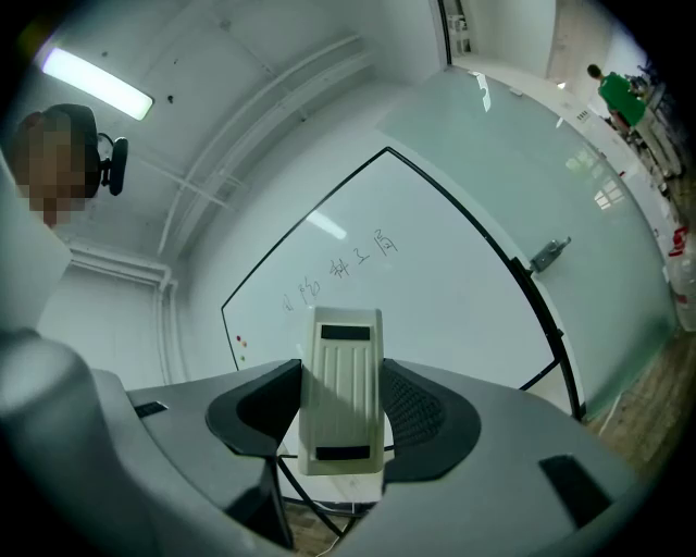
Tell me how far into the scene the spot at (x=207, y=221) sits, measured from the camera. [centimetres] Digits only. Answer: 185
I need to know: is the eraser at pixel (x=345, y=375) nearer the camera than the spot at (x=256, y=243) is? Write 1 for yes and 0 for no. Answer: 1
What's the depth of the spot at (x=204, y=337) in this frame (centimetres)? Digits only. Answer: 144
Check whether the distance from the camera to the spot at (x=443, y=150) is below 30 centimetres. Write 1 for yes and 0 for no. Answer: 0
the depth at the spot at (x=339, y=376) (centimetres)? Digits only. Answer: 10
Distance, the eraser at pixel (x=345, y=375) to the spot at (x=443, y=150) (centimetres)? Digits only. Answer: 115
